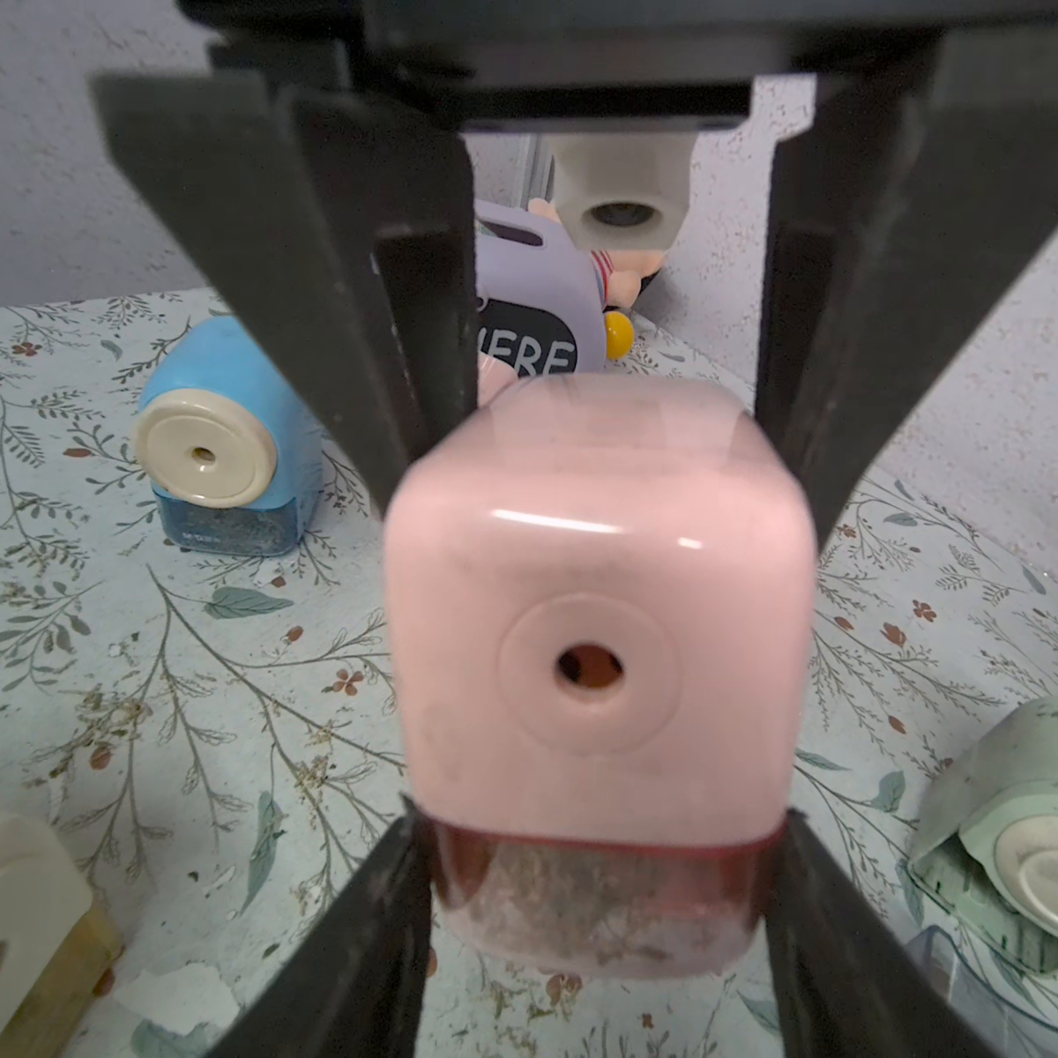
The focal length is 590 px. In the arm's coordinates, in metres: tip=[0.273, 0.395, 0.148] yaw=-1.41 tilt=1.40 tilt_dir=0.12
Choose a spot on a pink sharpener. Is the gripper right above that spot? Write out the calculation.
Pink sharpener: pixel (602, 541)
Spot straight below the gripper: (602, 856)
Gap right in the image ≈ -0.012 m
Gap up in the image ≈ 0.006 m
Image right, in the arm's axes = (cos(yaw), sin(yaw)) = (cos(-1.41), sin(-1.41)) = (0.160, -0.987)
Image up, in the arm's axes = (-sin(yaw), cos(yaw)) = (0.987, 0.160)
Move = gap right × image right + gap up × image up = -0.012 × (0.160, -0.987) + 0.006 × (0.987, 0.160) = (0.004, 0.013) m
Goal = tip + move = (0.273, 0.395) + (0.004, 0.013) = (0.277, 0.408) m
Length of the move = √(0.004² + 0.013²) = 0.014 m
Lined up (within 0.02 m)? 0.014 < 0.02, so yes
